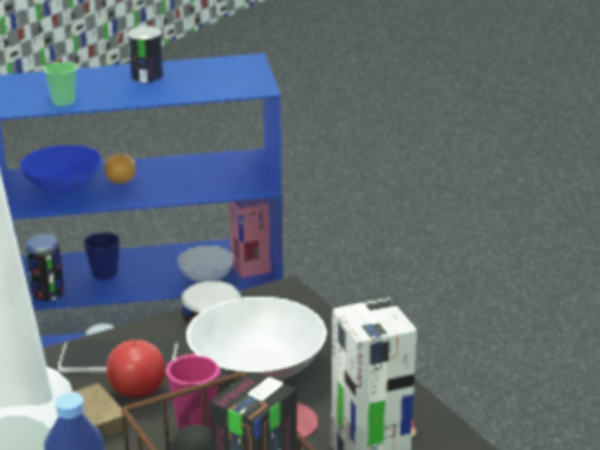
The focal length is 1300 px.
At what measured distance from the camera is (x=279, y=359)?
69.18 inches

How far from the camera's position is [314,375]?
1.73 meters

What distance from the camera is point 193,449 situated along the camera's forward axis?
1.49 metres

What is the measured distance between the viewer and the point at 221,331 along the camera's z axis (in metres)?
1.78

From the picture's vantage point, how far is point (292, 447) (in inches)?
54.88
